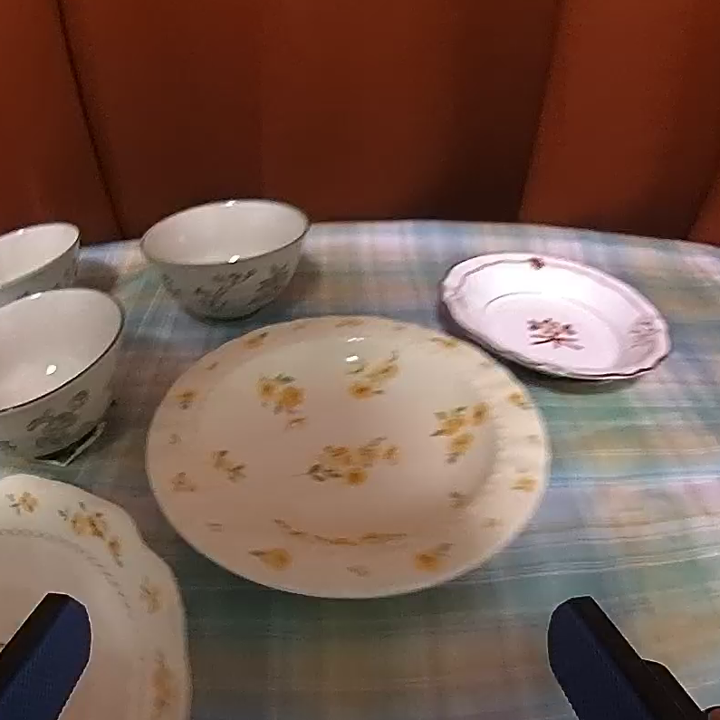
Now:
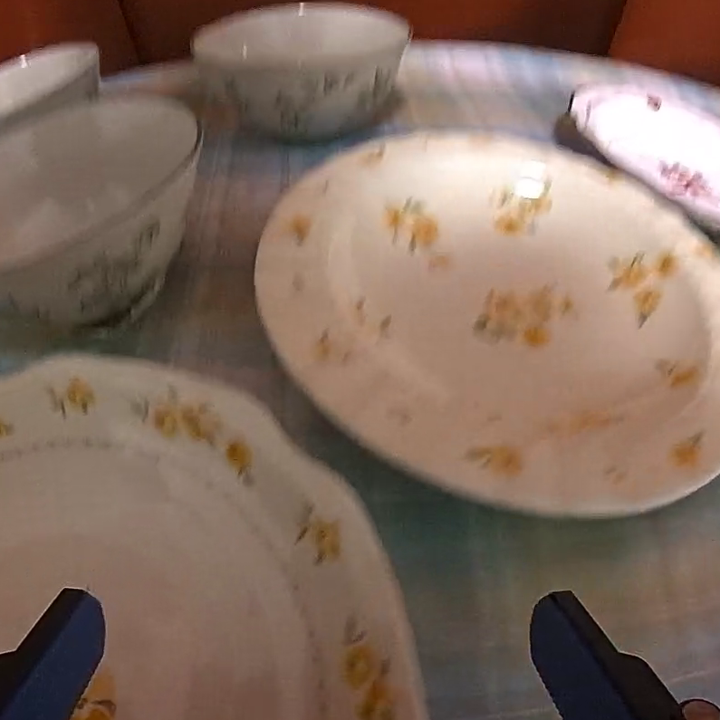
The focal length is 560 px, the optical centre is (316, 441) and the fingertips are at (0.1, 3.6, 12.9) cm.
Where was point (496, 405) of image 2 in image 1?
[302, 524]
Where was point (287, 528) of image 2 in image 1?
[136, 594]
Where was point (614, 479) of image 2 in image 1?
[358, 575]
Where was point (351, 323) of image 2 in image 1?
[209, 467]
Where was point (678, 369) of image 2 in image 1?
[462, 496]
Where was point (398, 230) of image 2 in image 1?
[267, 397]
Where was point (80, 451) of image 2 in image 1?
[25, 537]
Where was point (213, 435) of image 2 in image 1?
[103, 533]
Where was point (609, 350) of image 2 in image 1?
[415, 484]
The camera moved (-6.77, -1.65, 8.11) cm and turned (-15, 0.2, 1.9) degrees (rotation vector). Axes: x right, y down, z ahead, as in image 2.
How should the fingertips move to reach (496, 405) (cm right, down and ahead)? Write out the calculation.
In image 1: (302, 524)
Lens distortion: small
Without the rotation = (302, 524) rotated by (15, -0.2, -1.9) degrees = (300, 377)
Parallax in x = 300 - 496 = -196 px
Pixels from centre = 300 - 316 = -16 px
Depth = (focal length * move right - pixels from centre * move ahead) / parallax = (560 * (-6.77) - (-16) * 8.11) / (-196) = (-3791.2 - (-129.76)) / (-196) = -3661.44 / (-196) = 18.7 cm
Right of the camera ≈ 6.3 cm
Down from the camera ≈ -1.3 cm
Offset = (right, down, depth) - fingertips = (6.3, -1.3, 18.7) - (0.1, 3.6, 12.9) = (6.2, -4.9, 5.8) cm
Between the fingers? no
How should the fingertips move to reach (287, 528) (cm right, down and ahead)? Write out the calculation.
In image 1: (136, 594)
Lens distortion: too large to triangulate
Depth by eye ≈ 15.0 cm
Right of the camera = (x - centre x) * depth / focal length = (287 - 316) * 15.0 / 560 = -0.8 cm
Down from the camera = (y - centre y) * depth / focal length = (528 - 441) * 15.0 / 560 = 2.3 cm
Offset = (right, down, depth) - fingertips = (-0.8, 2.3, 15.0) - (0.1, 3.6, 12.9) = (-0.9, -1.3, 2.1) cm
Between the fingers? no
